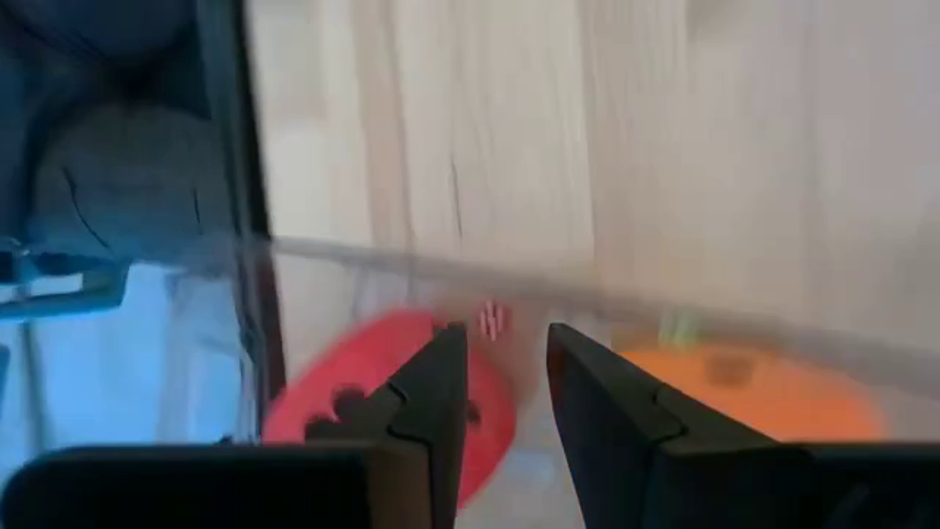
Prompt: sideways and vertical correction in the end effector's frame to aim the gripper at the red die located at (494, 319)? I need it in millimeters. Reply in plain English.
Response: The sideways and vertical offset from the gripper's axis to the red die located at (494, 319) is 3mm to the right and 59mm down.

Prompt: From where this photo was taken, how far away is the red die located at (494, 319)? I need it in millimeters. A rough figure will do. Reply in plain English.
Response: The depth of the red die located at (494, 319) is 245mm.

